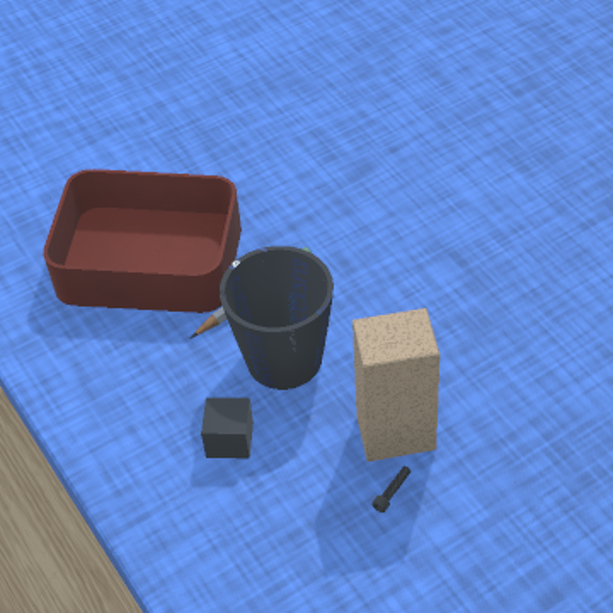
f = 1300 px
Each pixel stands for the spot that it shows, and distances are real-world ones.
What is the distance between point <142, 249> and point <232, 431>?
approx. 184 mm
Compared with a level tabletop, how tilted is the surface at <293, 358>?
approx. 81°
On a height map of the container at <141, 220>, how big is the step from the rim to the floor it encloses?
approx. 35 mm
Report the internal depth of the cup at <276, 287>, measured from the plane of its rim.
approx. 68 mm
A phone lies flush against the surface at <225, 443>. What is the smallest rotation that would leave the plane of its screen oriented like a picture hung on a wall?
approx. 0°
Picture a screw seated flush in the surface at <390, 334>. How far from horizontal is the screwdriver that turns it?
approx. 90°
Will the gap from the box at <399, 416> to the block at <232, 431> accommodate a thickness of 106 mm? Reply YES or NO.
NO
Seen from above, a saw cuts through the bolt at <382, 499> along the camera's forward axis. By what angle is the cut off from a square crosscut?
approx. 54°
